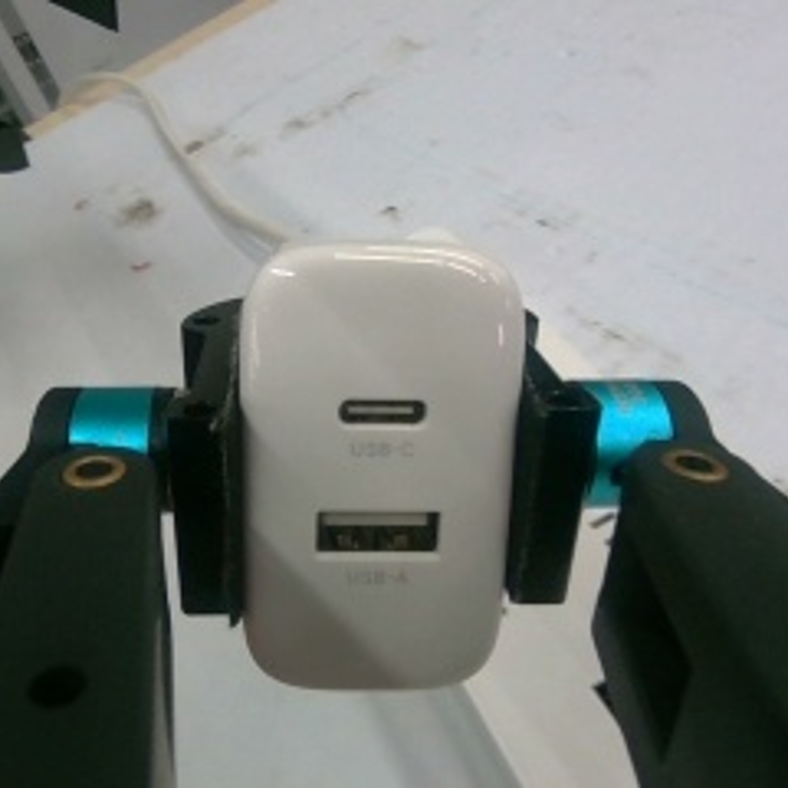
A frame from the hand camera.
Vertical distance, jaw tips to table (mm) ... 129
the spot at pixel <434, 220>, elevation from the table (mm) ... 0
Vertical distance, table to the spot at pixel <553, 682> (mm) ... 30
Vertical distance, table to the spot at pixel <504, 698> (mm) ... 29
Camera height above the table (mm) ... 217
